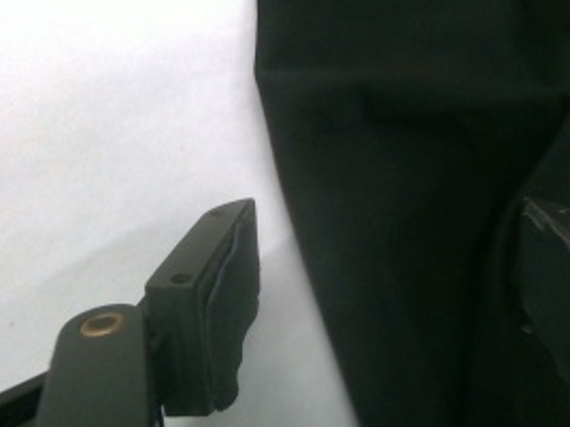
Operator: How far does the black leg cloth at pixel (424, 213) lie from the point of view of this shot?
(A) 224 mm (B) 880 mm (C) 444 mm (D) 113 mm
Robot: (D)
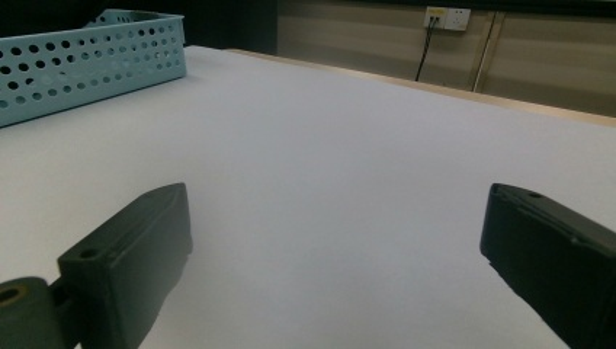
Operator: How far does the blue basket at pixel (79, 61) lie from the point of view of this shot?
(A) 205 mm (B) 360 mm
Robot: (B)
